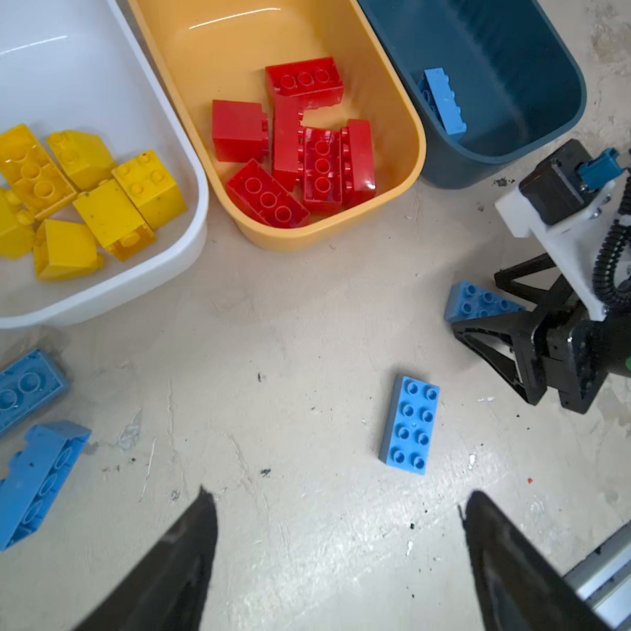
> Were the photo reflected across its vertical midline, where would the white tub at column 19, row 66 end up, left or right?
right
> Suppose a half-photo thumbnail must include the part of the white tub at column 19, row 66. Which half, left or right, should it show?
left
